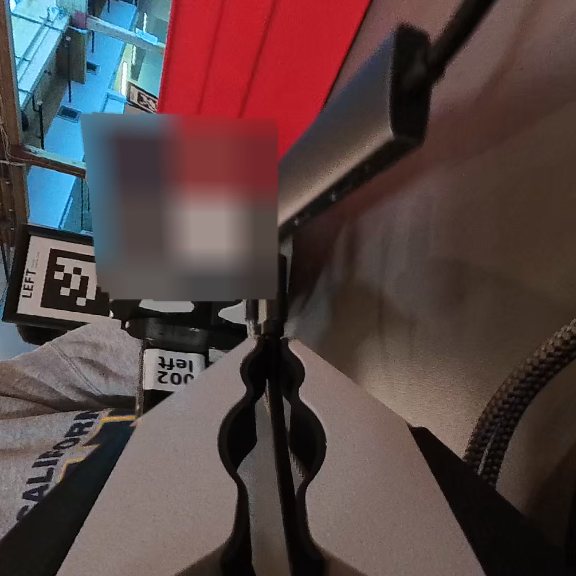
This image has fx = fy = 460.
Q: How much larger is the depth of the grey sweatshirt at column 11, row 426 than that of the hub at column 350, row 140?
A) 29.4 cm
B) 16.0 cm
C) 8.8 cm
A: A
Q: The surface at column 38, row 391 and the surface at column 430, row 126: which one is nearer to the camera?
A) the surface at column 38, row 391
B) the surface at column 430, row 126
A: B
Q: Which is at a greater distance from the camera, the surface at column 395, row 114 or the surface at column 118, row 388?
A) the surface at column 118, row 388
B) the surface at column 395, row 114
A: A
Q: Guess how far the surface at column 400, row 35 is from the lens.
A) 1.2 cm
B) 9.3 cm
C) 2.4 cm
D) 4.8 cm
A: B
Q: Need depth of the surface at column 455, row 359 from the camera.
A) 7.5 cm
B) 14.1 cm
C) 4.0 cm
D) 2.1 cm
A: B
Q: Report the depth value at the surface at column 557, row 318.
A) 6.3 cm
B) 11.2 cm
A: B
